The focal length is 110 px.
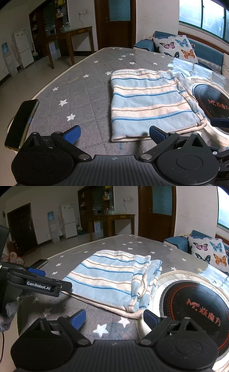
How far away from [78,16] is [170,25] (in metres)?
2.01

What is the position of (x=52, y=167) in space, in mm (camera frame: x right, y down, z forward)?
(-34, 37, 43)

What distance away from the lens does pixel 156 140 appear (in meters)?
0.12

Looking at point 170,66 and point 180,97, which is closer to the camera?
point 180,97

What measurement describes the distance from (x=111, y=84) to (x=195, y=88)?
0.28m

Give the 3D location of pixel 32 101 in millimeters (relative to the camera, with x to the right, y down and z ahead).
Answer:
(-242, 4, 245)

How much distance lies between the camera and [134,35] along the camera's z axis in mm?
1728

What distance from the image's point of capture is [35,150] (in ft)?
0.17

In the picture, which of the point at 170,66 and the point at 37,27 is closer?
the point at 170,66

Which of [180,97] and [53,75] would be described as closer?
[180,97]

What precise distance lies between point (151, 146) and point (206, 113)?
0.641 ft

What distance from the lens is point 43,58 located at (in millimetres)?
2985

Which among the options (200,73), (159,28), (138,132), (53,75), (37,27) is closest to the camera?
(138,132)

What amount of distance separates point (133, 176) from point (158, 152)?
0.094 feet

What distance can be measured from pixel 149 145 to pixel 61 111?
0.20m

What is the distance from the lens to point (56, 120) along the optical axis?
0.21m

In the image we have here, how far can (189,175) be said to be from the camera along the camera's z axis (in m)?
0.03

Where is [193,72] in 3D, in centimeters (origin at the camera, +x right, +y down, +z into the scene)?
(34.6, -12.5, 36.8)

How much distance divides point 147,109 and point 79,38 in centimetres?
268.5

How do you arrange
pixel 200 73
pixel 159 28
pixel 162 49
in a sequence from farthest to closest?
pixel 159 28, pixel 162 49, pixel 200 73

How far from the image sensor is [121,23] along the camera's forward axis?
1792mm

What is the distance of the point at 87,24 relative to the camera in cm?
188.4

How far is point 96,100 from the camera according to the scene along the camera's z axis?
0.836 feet
